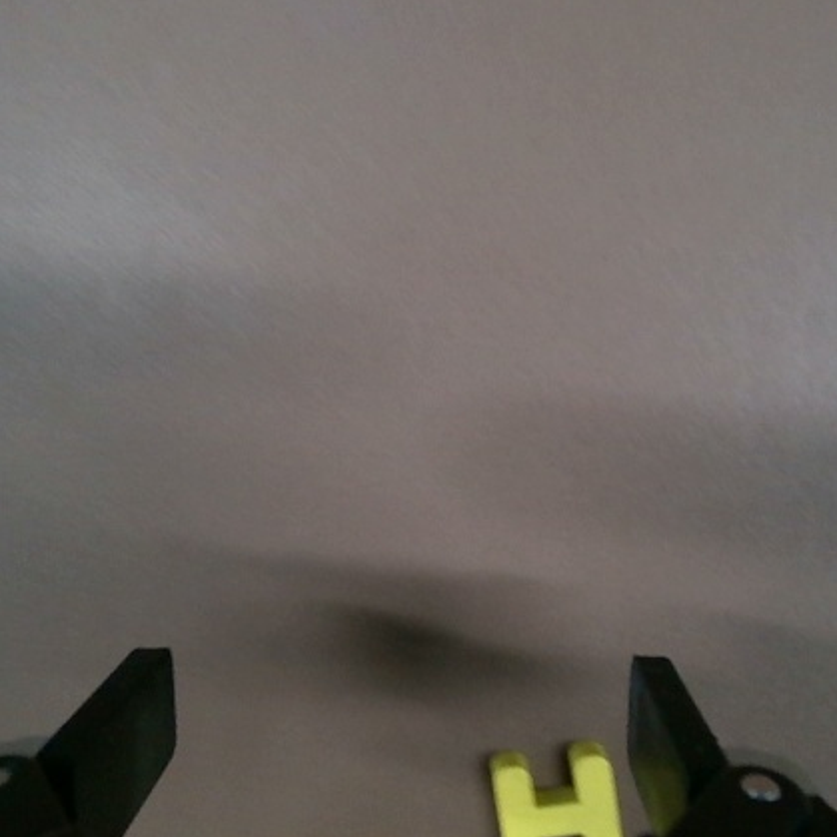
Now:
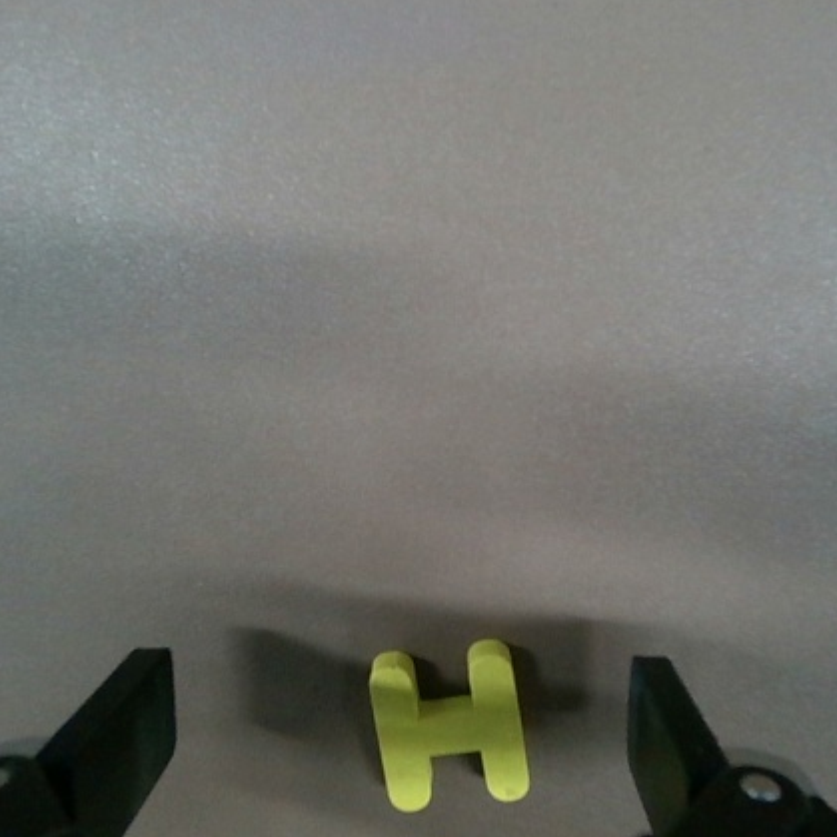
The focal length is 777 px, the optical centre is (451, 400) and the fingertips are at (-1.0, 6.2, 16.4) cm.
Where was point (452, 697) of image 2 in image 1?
[558, 788]
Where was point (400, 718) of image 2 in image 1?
[518, 806]
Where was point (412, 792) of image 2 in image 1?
out of view
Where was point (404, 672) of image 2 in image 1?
[521, 769]
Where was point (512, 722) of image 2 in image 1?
[609, 808]
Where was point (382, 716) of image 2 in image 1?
[504, 807]
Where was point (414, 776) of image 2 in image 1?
out of view
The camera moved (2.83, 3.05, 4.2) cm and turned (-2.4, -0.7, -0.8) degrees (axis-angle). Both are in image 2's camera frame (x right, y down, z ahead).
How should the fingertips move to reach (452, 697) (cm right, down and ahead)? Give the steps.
In image 1: (558, 788)
Lens distortion: small
Without the rotation = (558, 788) rotated by (2.4, 0.7, 0.8) degrees = (560, 750)
Disparity in x = 560 − 452 = 108 px
Pixels from centre = 560 − 451 = 109 px
Depth = (focal length × move right − pixels from centre × move ahead) ÷ disparity = (777 × 2.83 − 109 × 4.2) ÷ 108 = (2198.91 − 457.8) ÷ 108 = 1741.11 ÷ 108 = 16.1 cm
Right of the camera = (x − centre x) × depth ÷ focal length = (452 − 451) × 16.1 ÷ 777 = 0.0 cm
Down from the camera = (y − centre y) × depth ÷ focal length = (697 − 400) × 16.1 ÷ 777 = 6.2 cm
From the fingertips = (right, down, depth) − fingertips = (0.0, 6.2, 16.1) − (-1.0, 6.2, 16.4) = (1.0, 0.0, -0.3) cm
If I closed now, would that point be between the fingertips? yes
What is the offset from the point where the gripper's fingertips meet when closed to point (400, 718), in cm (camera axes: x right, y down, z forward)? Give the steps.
In image 1: (518, 806)
Lens distortion: small
Without the rotation = (518, 806) rotated by (2.4, 0.7, 0.8) degrees = (521, 767)
Disparity in x = 521 − 400 = 121 px
Pixels from centre = 521 − 451 = 70 px
Depth = (focal length × move right − pixels from centre × move ahead) ÷ disparity = (777 × 2.83 − 70 × 4.2) ÷ 121 = (2198.91 − 294) ÷ 121 = 1904.91 ÷ 121 = 15.7 cm
Right of the camera = (x − centre x) × depth ÷ focal length = (400 − 451) × 15.7 ÷ 777 = -1.0 cm
Down from the camera = (y − centre y) × depth ÷ focal length = (718 − 400) × 15.7 ÷ 777 = 6.4 cm
From the fingertips = (right, down, depth) − fingertips = (-1.0, 6.4, 15.7) − (-1.0, 6.2, 16.4) = (0.0, 0.2, -0.7) cm
If I closed now, would that point be between the fingertips? yes
